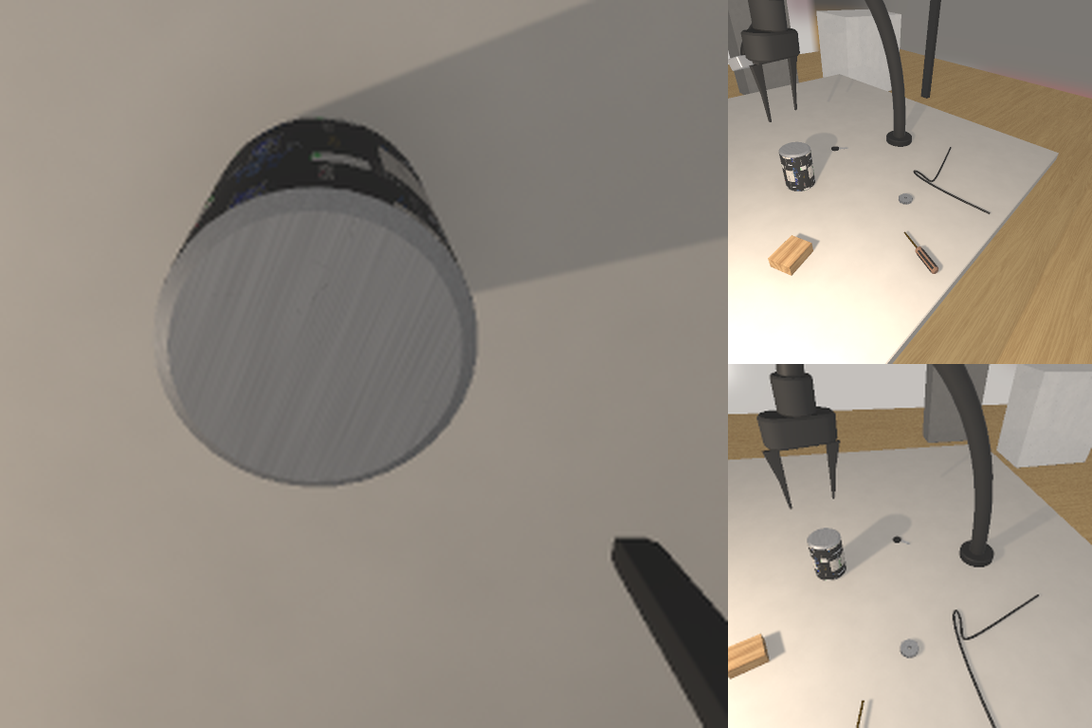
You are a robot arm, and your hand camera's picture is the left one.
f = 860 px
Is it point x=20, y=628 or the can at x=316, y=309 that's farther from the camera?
I'd go with point x=20, y=628.
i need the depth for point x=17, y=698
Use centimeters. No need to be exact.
38 centimeters, roughly.
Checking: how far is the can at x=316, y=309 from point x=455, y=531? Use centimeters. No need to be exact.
18 centimeters or so.
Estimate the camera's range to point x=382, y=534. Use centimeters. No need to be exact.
35 centimeters, roughly.
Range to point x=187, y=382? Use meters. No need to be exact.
Close to 0.20 meters.
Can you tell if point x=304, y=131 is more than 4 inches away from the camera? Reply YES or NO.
YES.
